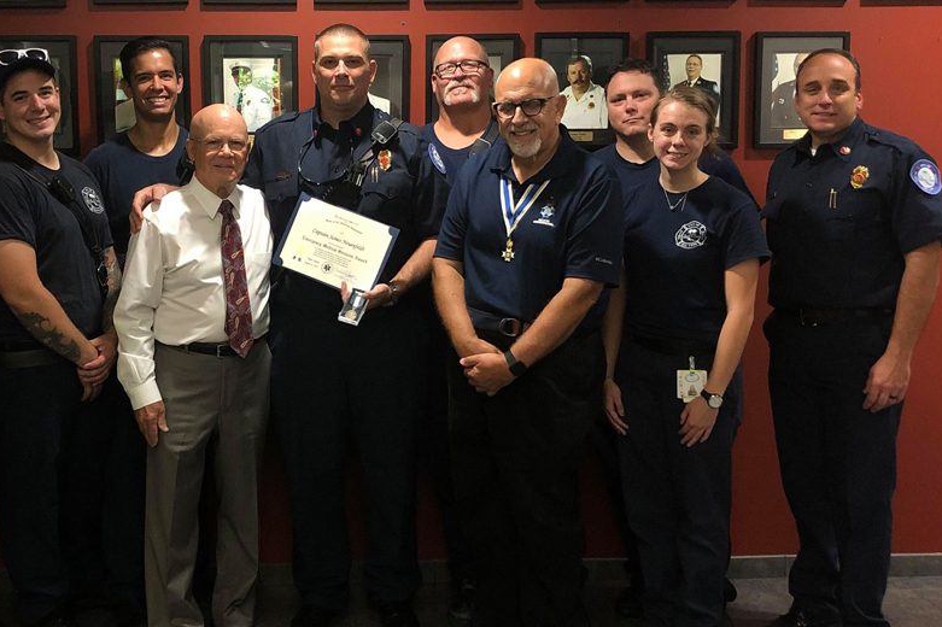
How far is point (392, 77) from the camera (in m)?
3.520
